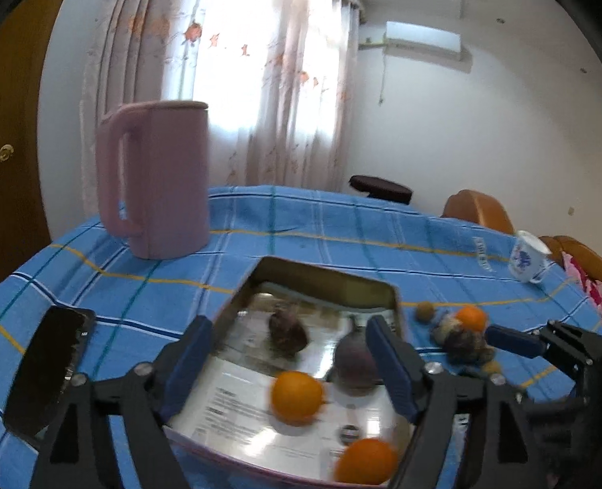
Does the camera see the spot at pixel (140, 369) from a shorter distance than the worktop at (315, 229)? yes
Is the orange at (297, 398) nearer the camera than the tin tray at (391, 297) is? yes
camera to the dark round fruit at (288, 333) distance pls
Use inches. 7.1
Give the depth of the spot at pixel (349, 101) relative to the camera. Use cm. 214.0
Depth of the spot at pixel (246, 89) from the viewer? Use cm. 110.3
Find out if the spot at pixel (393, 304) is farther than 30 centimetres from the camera no
